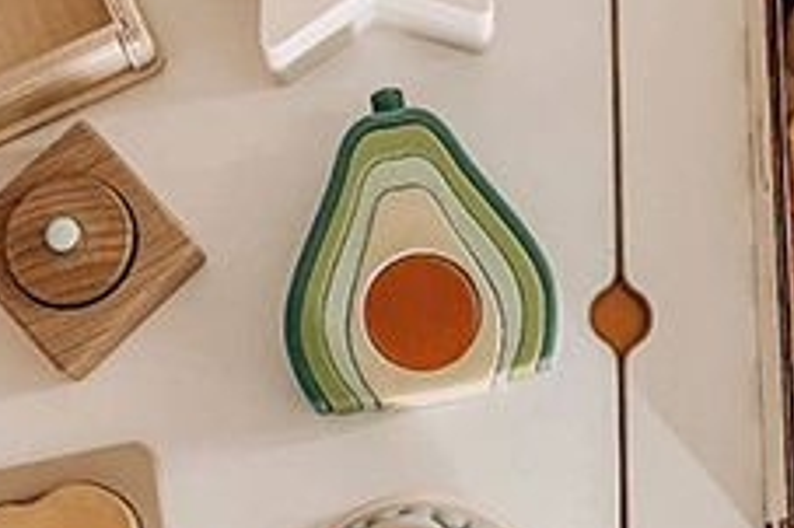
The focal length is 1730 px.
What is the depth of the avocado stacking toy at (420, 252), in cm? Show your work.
Endpoints: (391, 89), (391, 410)
Real size ≈ 14.2 cm
Size in the image = 410 - 89 = 321 px
Distance = focal length * real size / size in the image = 1730 * 14.2 / 321 = 76.5 cm
